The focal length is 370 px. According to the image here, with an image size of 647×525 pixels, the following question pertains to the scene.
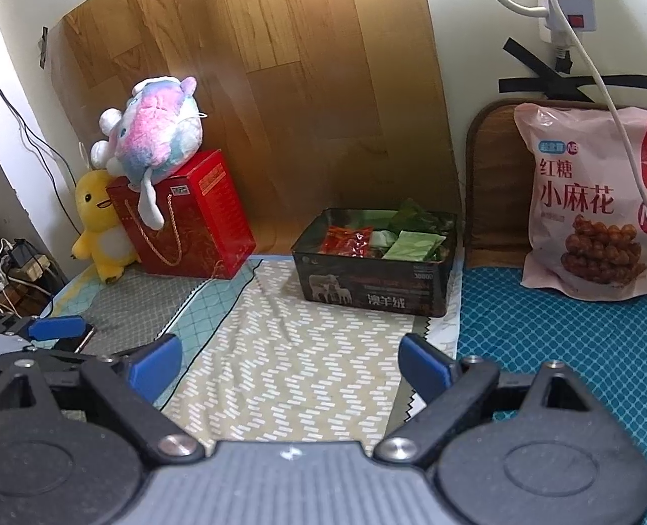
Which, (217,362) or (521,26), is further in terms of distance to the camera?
(217,362)

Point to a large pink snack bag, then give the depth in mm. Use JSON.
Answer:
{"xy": [600, 204], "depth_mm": 321}

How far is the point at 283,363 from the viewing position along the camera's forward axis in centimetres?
42.6

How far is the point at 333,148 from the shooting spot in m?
0.49

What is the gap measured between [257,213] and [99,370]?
0.56m

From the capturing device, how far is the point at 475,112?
407 mm

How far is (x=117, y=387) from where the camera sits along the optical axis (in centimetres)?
6.9

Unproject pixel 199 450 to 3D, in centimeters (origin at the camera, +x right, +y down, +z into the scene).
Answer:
(-2.0, 3.2, 5.4)

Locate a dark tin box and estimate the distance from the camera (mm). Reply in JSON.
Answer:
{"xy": [379, 291], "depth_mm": 448}

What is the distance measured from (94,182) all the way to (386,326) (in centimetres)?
54.2

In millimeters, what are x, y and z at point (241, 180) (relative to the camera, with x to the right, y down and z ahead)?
(-131, -133, 587)

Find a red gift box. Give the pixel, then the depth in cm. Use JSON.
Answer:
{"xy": [188, 219], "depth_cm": 53.1}

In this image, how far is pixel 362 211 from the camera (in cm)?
53.7

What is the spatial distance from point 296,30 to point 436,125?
0.685ft

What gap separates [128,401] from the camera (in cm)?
6.4

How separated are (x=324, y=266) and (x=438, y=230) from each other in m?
0.16

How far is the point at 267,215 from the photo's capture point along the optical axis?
618mm

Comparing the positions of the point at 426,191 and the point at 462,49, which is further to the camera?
the point at 426,191

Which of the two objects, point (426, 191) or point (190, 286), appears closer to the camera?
point (426, 191)

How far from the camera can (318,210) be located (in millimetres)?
583
